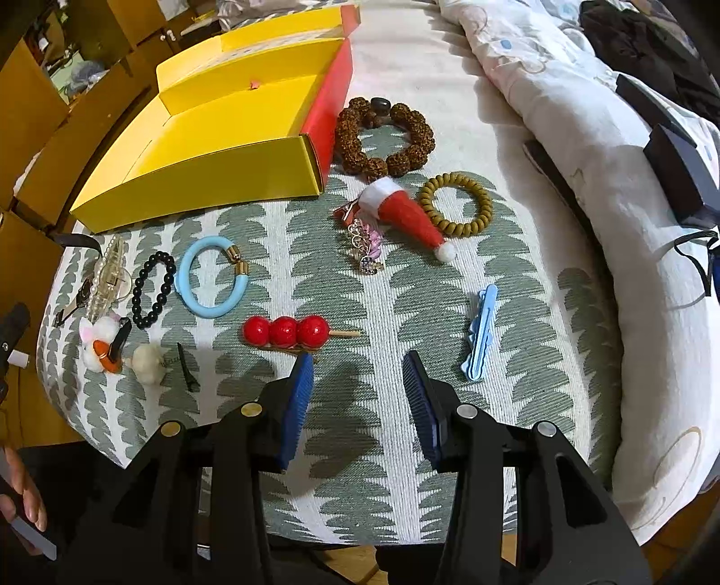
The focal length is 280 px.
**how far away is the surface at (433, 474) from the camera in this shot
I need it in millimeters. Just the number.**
134

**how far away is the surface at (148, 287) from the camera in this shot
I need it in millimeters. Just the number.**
212

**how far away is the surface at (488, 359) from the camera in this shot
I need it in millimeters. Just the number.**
154

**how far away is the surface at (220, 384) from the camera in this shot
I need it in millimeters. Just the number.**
170

